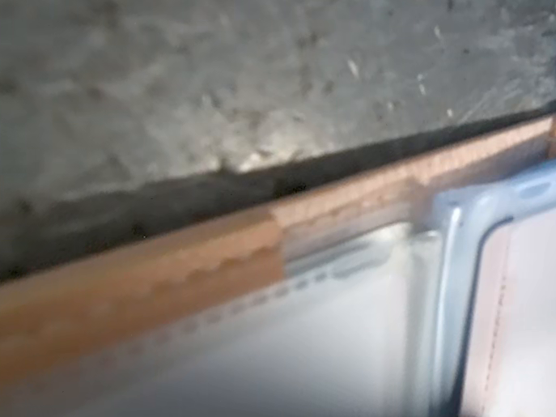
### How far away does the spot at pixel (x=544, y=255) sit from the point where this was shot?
I'd say 0.077 m.

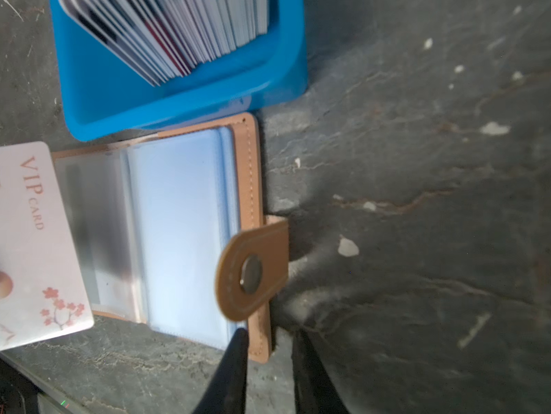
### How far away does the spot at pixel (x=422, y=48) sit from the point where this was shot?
I'd say 0.076 m.

